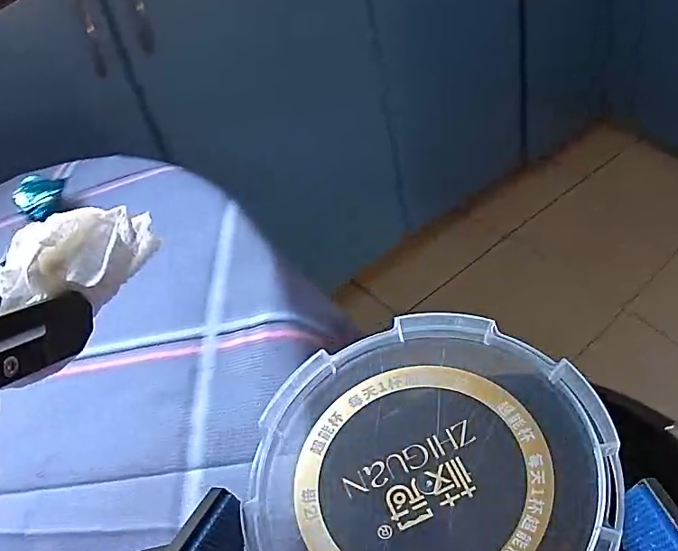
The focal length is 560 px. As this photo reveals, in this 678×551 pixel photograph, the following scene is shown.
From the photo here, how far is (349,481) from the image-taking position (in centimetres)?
11.5

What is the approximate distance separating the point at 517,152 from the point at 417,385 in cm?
117.6

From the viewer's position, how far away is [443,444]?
0.114 metres

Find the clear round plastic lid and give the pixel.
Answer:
(434, 493)

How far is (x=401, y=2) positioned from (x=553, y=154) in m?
0.671

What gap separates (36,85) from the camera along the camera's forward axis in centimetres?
55.8

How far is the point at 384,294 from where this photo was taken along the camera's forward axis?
107.6cm

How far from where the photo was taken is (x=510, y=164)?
1.208m

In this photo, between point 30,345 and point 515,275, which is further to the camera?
point 515,275

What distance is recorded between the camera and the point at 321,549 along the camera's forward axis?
10.7cm

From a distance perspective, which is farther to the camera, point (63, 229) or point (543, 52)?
point (543, 52)

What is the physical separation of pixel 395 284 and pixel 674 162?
0.807 m

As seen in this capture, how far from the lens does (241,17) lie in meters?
0.679

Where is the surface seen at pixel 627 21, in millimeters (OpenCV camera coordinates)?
(662, -641, 1111)

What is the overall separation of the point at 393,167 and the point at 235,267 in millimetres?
758

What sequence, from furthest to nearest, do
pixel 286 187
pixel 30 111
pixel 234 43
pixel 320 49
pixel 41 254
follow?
pixel 286 187 > pixel 320 49 > pixel 234 43 > pixel 30 111 > pixel 41 254

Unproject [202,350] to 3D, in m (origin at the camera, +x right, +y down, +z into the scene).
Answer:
(-0.061, 0.032, 0.242)

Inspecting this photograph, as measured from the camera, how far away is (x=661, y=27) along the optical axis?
1042 mm
